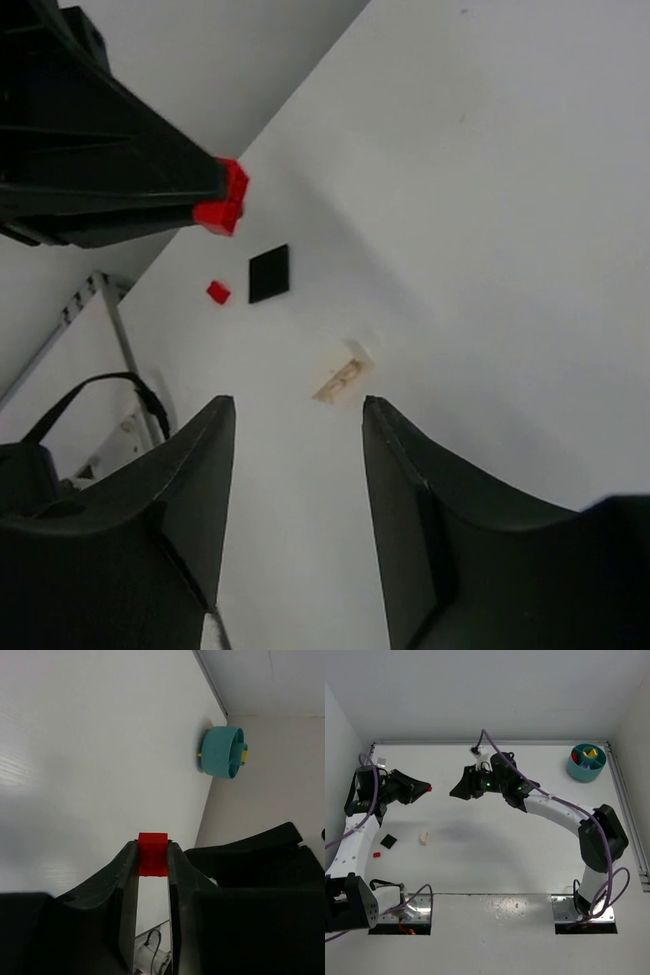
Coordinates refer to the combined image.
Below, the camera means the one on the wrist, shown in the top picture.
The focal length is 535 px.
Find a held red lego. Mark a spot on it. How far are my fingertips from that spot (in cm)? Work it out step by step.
Where the fingertips would meet: pixel (297, 409), depth ~ 14.9 cm
Held red lego: pixel (222, 209), depth ~ 18.6 cm
Forward = object depth - fingertip depth = 18.6 - 14.9 = 3.7 cm
Right of the fingertips ~ -2.7 cm
Down from the fingertips ~ -6.4 cm
Distance = sqrt(forward**2 + right**2 + down**2) = sqrt(3.7**2 + (-2.7)**2 + (-6.4)**2) = 7.9 cm
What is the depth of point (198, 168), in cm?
18.1
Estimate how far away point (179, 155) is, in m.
0.181
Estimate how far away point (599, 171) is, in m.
0.344
